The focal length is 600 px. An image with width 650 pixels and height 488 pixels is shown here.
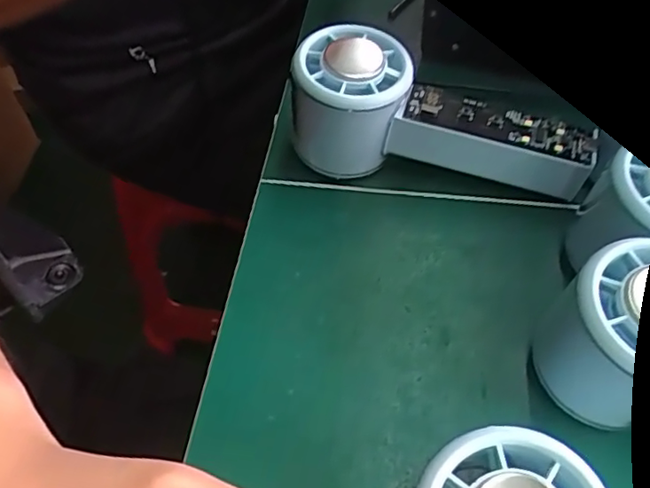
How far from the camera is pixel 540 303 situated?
0.281m

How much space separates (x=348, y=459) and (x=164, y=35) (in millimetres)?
429

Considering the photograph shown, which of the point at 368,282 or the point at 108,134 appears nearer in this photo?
the point at 368,282

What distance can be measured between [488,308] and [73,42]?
430mm

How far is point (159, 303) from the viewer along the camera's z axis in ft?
3.095

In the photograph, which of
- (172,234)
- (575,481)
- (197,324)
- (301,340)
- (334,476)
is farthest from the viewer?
(197,324)

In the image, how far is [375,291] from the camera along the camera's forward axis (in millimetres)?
286

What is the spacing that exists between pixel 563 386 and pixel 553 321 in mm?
30

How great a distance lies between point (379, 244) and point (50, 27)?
0.381 m

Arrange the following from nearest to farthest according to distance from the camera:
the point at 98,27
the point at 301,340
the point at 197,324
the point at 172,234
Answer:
the point at 301,340 < the point at 98,27 < the point at 172,234 < the point at 197,324

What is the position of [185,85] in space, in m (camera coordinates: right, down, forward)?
(-0.129, -0.147, 0.559)

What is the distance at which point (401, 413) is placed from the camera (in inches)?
10.10

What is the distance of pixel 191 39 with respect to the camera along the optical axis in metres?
0.548

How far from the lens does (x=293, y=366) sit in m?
0.265

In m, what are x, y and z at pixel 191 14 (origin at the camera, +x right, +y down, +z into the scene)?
(-0.114, -0.197, 0.519)

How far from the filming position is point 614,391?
240 millimetres

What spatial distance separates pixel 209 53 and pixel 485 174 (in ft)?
1.129

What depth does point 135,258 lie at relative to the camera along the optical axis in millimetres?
888

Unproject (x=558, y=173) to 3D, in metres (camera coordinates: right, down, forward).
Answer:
(0.116, -0.035, 0.301)

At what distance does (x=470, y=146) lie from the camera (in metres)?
0.297

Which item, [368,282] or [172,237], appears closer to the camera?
[368,282]

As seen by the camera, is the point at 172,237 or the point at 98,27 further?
the point at 172,237

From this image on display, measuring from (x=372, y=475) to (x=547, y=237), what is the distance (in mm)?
146
